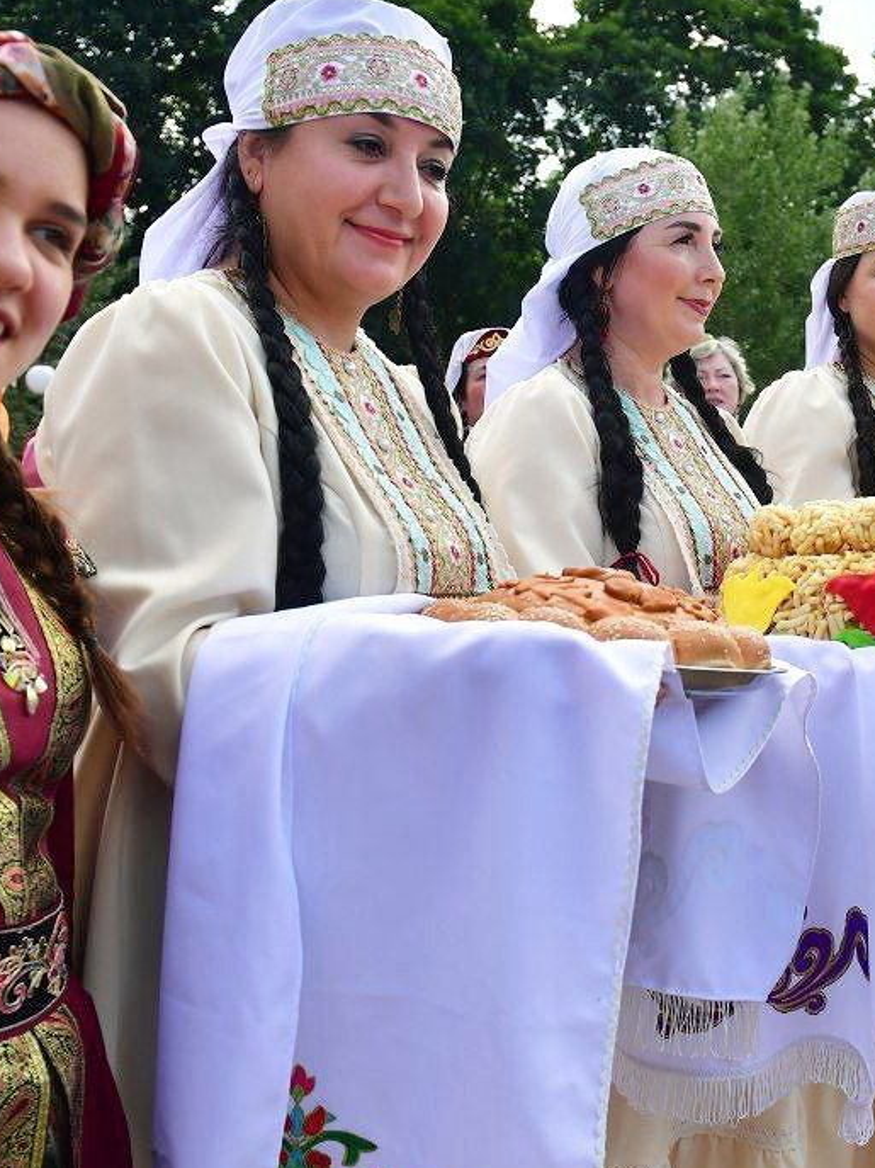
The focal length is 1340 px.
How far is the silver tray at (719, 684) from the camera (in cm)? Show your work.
Endpoints: (677, 668), (775, 671)
Physical span ~ 12.1 cm
Span in the image = sqrt((775 - 677)**2 + (671 - 668)**2) = 98 px
Distance = focal length * physical span / span in the image = 1340 * 12.1 / 98 = 165.4 cm
